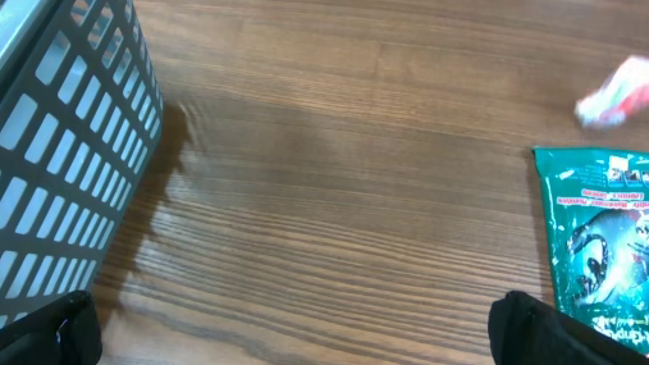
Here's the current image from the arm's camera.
deeper of the point at <164, 348> and the point at <360, 50> ... The point at <360, 50>.
estimated depth of the point at <632, 206> ... 0.448 m.
depth to the point at <147, 224> ... 0.411 m.
the point at <616, 275> camera distance ... 0.427 m.
depth reading for the point at <572, 37> ... 0.516 m.
depth at the point at <530, 46> ... 0.508 m.
3D dist the point at <164, 348> to the point at <360, 50> ... 0.378 m.
